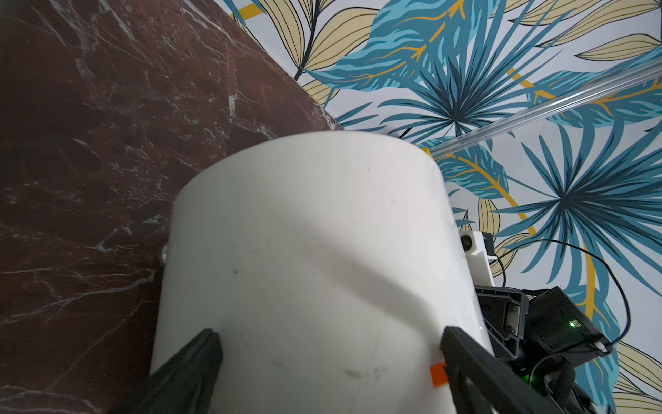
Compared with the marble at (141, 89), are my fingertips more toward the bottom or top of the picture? bottom
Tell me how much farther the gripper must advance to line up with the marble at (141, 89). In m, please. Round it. 0.21 m
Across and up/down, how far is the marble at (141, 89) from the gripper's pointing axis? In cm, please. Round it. 20 cm to the left, 8 cm up
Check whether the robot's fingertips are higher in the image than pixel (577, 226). no
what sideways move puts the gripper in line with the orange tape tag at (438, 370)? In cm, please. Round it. 4 cm to the right
